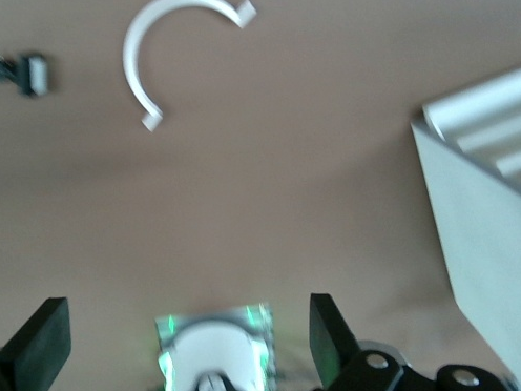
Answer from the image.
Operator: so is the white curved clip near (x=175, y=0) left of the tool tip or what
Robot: yes
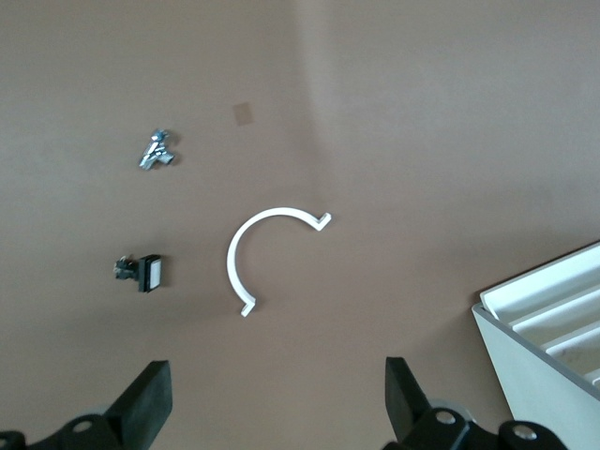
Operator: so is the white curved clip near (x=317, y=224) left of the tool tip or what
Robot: no
